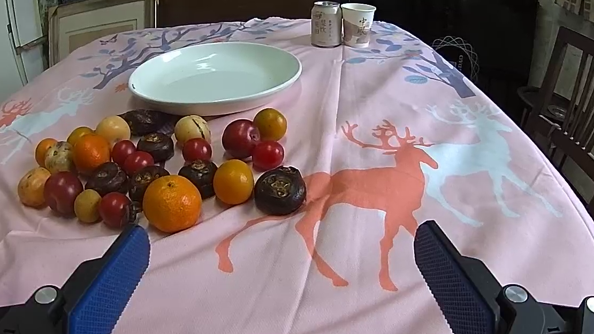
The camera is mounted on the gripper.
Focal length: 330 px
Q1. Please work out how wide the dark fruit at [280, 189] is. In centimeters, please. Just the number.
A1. 4

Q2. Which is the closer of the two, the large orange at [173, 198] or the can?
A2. large orange

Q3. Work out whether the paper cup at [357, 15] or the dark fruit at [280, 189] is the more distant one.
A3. paper cup

